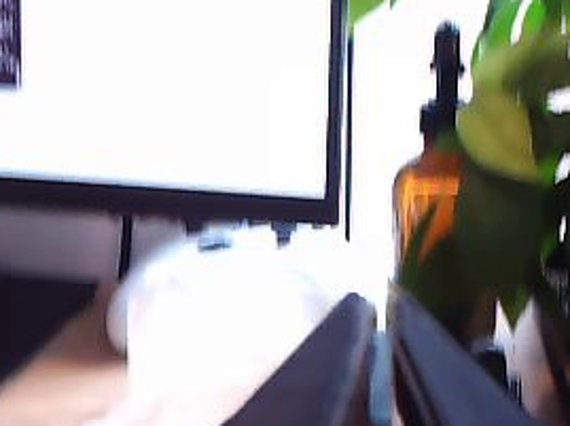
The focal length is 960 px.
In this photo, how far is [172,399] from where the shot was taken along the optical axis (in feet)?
1.589

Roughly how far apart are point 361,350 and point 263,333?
0.384 m

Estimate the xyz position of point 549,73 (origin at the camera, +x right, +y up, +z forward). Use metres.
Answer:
(0.112, 0.059, 0.397)

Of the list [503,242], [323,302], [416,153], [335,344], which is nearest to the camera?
[335,344]

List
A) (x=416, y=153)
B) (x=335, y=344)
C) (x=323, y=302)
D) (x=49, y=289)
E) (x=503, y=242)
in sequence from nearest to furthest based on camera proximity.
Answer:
(x=335, y=344), (x=503, y=242), (x=323, y=302), (x=416, y=153), (x=49, y=289)

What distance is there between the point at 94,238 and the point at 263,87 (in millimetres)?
267

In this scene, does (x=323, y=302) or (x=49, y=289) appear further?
(x=49, y=289)

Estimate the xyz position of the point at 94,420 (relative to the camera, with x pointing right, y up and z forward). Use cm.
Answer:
(-9.6, -10.5, 51.6)

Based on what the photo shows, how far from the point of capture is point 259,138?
1.476 feet

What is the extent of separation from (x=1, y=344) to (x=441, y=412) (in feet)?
1.705

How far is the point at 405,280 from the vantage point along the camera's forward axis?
1.785ft

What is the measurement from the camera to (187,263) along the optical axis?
0.533 meters

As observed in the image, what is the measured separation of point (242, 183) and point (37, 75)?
11.1 centimetres

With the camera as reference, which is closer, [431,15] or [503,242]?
[503,242]

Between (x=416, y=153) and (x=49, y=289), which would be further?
(x=49, y=289)

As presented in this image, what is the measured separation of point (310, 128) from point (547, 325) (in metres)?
0.169

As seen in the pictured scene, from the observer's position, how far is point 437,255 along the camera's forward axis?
0.529m

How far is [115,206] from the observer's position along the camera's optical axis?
1.555ft

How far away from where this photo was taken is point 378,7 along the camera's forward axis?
0.458 m

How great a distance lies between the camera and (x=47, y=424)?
513mm

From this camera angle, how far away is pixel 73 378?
0.557 meters

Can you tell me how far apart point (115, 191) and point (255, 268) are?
0.092m

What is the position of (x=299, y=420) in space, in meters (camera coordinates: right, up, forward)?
(0.002, -0.020, 0.097)
